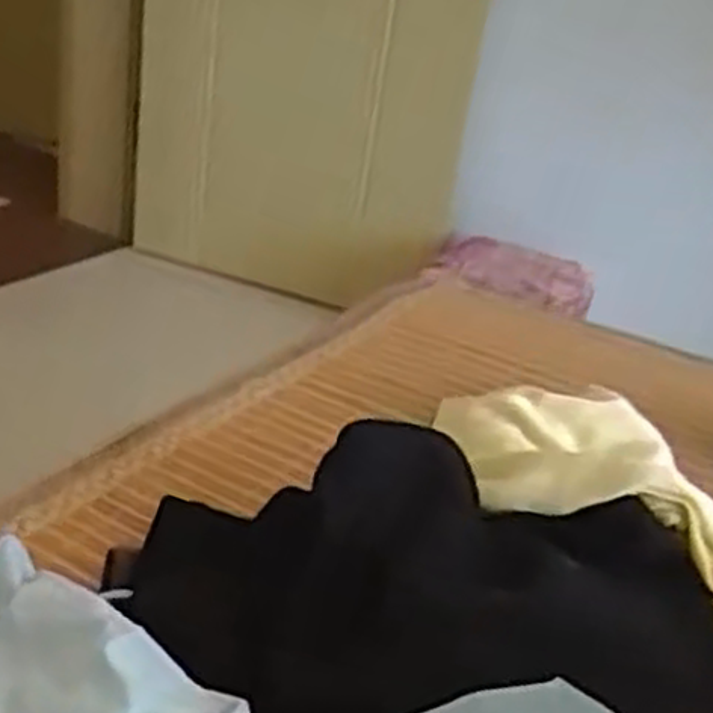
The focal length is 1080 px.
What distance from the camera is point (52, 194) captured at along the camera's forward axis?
9.125ft

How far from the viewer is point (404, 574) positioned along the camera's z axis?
2.272ft

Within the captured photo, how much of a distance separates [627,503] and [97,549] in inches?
14.88

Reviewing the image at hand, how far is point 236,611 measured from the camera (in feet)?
2.220

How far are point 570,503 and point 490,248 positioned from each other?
139.1 cm

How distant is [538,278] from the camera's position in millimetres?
2031

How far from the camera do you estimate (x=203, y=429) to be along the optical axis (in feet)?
2.956

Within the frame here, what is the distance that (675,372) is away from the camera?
1133 millimetres

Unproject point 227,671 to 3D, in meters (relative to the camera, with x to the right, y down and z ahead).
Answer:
(-0.080, 0.194, 0.644)

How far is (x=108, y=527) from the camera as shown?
762mm

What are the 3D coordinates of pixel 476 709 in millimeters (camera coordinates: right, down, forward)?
(61, 182, 550)

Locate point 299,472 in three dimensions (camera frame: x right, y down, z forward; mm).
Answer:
(-48, 96, 875)

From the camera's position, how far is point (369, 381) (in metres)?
1.017

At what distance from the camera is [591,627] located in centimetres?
66.7
